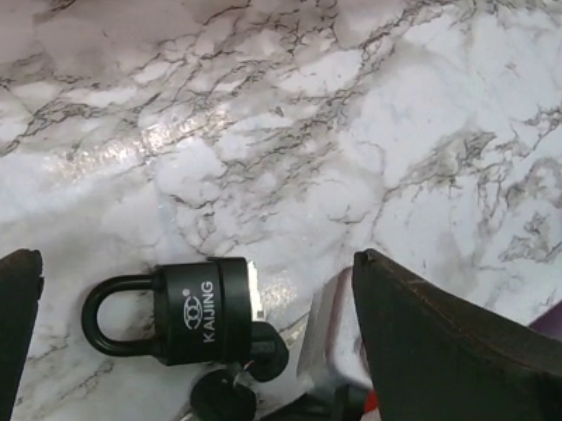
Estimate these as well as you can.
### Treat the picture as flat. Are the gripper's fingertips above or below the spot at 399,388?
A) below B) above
B) above

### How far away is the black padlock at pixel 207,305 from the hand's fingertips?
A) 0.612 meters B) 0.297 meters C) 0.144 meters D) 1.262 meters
C) 0.144 meters

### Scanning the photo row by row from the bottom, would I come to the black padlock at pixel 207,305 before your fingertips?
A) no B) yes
B) yes

